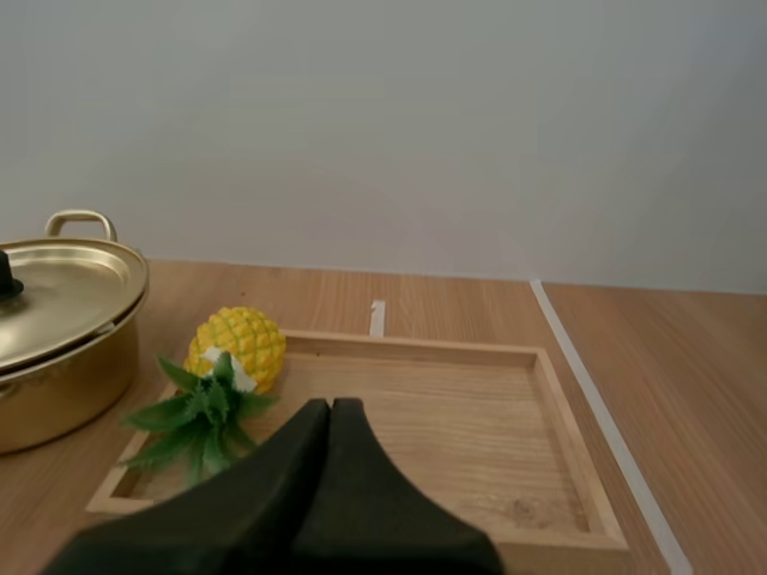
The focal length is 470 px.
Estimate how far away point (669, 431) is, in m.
0.317
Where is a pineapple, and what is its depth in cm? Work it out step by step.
Position in the image: (241, 345)
Endpoints: (196, 332), (283, 359)
Apparent size = √((283 - 196)² + (359 - 332)²) = 91 px
Real size ≈ 5.6 cm
Distance = focal length × real size / apparent size = 470 × 5.6 / 91 = 28.9 cm
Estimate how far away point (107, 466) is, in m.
0.271
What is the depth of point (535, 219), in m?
0.463
